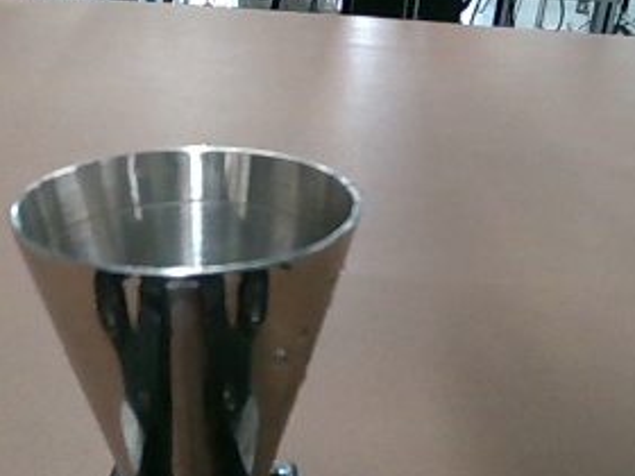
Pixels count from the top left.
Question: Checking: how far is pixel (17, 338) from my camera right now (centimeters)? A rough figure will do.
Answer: 47 centimeters

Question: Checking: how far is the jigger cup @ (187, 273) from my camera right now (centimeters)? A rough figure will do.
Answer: 10 centimeters

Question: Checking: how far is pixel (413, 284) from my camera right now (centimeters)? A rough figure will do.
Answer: 58 centimeters

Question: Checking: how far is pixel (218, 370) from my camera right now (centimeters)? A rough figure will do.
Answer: 11 centimeters

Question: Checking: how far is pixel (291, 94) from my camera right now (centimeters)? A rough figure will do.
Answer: 91 centimeters

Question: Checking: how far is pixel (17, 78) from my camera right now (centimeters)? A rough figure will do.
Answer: 88 centimeters

